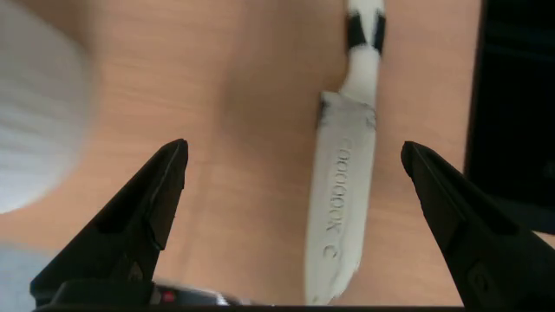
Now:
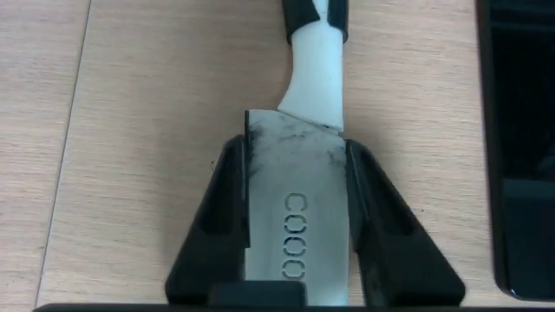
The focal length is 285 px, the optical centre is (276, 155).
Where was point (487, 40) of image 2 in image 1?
[479, 71]
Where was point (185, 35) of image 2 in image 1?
[297, 49]
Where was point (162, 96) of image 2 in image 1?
[280, 82]
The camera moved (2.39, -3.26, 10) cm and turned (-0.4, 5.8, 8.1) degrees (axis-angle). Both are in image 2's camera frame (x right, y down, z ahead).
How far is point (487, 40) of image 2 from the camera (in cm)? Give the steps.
Match in image 1: (479, 71)
Lens distortion: small
Without the rotation = (479, 71) rotated by (0.4, -5.8, -8.1) degrees = (426, 50)
Parallax in x = 426 - 487 = -61 px
Pixels from centre = 426 - 276 = 150 px
Depth = (focal length * move right - pixels from centre * move ahead) / parallax = (285 * 2.39 - 150 * 10) / (-61) = (681.15 - 1500) / (-61) = -818.85 / (-61) = 13.4 cm
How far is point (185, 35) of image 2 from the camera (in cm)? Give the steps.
Match in image 1: (297, 49)
Lens distortion: small
Without the rotation = (297, 49) rotated by (0.4, -5.8, -8.1) degrees = (253, 47)
Parallax in x = 253 - 185 = 68 px
Pixels from centre = 253 - 276 = -23 px
Depth = (focal length * move right - pixels from centre * move ahead) / parallax = (285 * 2.39 - (-23) * 10) / 68 = (681.15 - (-230)) / 68 = 911.15 / 68 = 13.4 cm
